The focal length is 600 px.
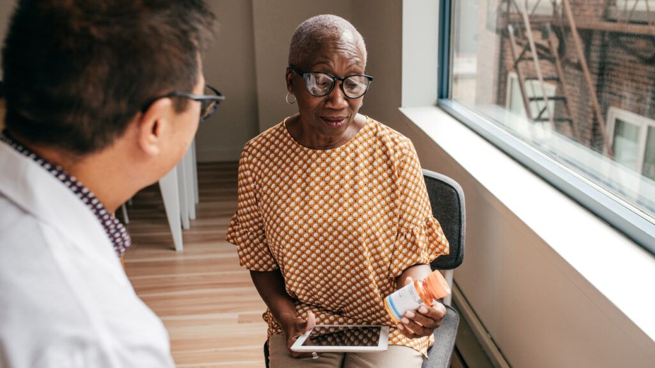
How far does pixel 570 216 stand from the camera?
1.68 m

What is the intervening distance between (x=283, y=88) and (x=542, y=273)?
3836 mm

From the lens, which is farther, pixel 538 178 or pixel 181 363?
pixel 181 363

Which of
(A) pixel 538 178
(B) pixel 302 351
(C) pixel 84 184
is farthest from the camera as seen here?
(A) pixel 538 178

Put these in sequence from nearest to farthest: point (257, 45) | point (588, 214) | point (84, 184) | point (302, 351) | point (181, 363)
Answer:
1. point (84, 184)
2. point (302, 351)
3. point (588, 214)
4. point (181, 363)
5. point (257, 45)

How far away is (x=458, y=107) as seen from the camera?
3.12m

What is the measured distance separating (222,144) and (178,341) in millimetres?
2952

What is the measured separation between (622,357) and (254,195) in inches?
36.9

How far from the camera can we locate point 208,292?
308 cm

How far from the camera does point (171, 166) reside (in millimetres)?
880

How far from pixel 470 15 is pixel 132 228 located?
245 cm

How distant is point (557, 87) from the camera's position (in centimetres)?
213

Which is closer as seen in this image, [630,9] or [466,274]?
[630,9]

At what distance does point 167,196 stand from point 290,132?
2076mm

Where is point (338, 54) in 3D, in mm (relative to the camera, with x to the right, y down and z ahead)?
(27, -312, 1452)

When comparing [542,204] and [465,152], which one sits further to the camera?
[465,152]

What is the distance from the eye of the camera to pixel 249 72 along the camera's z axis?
5254 millimetres

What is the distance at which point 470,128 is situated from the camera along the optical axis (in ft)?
9.05

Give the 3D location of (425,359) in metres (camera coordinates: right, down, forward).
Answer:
(0.25, 0.45, 1.54)

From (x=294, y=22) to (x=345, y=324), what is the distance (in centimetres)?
390

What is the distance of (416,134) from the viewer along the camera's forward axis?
2.89m

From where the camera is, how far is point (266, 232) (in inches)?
62.9

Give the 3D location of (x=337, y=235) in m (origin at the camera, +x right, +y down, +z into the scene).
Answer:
(0.03, 0.13, 1.52)
